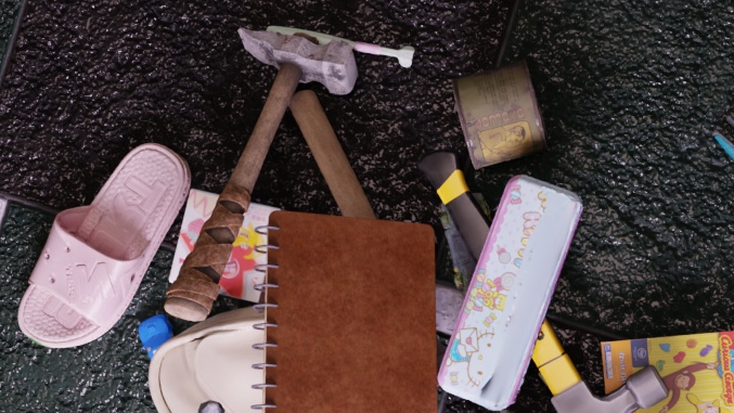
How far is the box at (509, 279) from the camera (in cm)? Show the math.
Endpoints: (549, 184), (470, 402)
Real size ~ 21.3 cm
Size in pixels = sqrt((549 - 470)**2 + (402 - 184)**2) = 232 px
Focal length ~ 990 px
Depth = focal length * real size / size in pixels = 990 * 21.3 / 232 = 90.9 cm
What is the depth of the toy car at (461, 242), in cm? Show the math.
Endpoints: (444, 204), (465, 290)
Real size ~ 8.8 cm
Size in pixels = sqrt((465 - 444)**2 + (290 - 204)**2) = 89 px
Depth = focal length * real size / size in pixels = 990 * 8.8 / 89 = 97.9 cm
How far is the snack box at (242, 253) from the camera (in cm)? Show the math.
Endpoints: (253, 202), (231, 296)
Real size ~ 9.5 cm
Size in pixels = sqrt((253 - 231)**2 + (296 - 202)**2) = 97 px
Depth = focal length * real size / size in pixels = 990 * 9.5 / 97 = 97.0 cm
